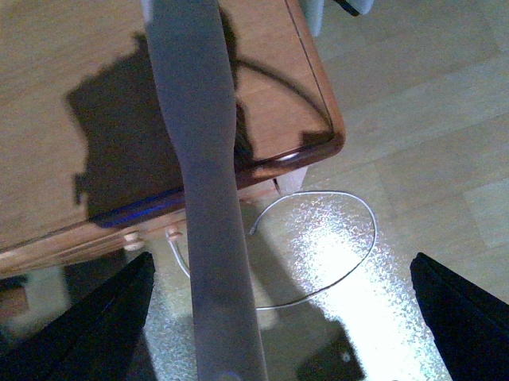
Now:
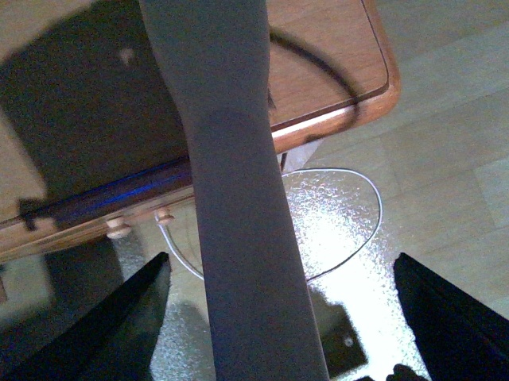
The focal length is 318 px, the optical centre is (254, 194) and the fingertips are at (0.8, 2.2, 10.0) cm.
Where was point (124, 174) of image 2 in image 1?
[141, 197]
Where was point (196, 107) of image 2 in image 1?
[187, 156]
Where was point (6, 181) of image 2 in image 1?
[52, 203]
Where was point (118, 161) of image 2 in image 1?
[137, 188]
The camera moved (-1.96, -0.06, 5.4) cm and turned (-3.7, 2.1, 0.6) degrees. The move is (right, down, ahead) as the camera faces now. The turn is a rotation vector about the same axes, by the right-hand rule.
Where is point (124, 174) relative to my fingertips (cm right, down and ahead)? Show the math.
In image 1: (141, 197)
Lens distortion: small
With the camera's turn undone = (141, 197) rotated by (3.7, -2.1, -0.6) degrees = (127, 178)
Disparity in y = 178 - 174 = 4 px, too small to triangulate
Estimated depth ≈ 16.1 cm
Right of the camera = (x - centre x) · depth / focal length = (124 - 254) · 16.1 / 318 = -6.6 cm
Down from the camera = (y - centre y) · depth / focal length = (174 - 194) · 16.1 / 318 = -1.0 cm
From the fingertips = (right, down, depth) - fingertips = (-6.6, -1.0, 16.1) - (0.8, 2.2, 10.0) = (-7.4, -3.2, 6.1) cm
Would the fingertips close on that exact spot? no
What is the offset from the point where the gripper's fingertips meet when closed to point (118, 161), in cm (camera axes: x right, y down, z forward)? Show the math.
In image 1: (137, 188)
Lens distortion: small
With the camera's turn undone = (137, 188) rotated by (3.7, -2.1, -0.6) degrees = (123, 168)
Disparity in y = 168 - 161 = 7 px, too small to triangulate
Estimated depth ≈ 16.2 cm
Right of the camera = (x - centre x) · depth / focal length = (118 - 254) · 16.2 / 318 = -6.9 cm
Down from the camera = (y - centre y) · depth / focal length = (161 - 194) · 16.2 / 318 = -1.7 cm
From the fingertips = (right, down, depth) - fingertips = (-6.9, -1.7, 16.2) - (0.8, 2.2, 10.0) = (-7.7, -3.9, 6.2) cm
Would the fingertips close on that exact spot? no
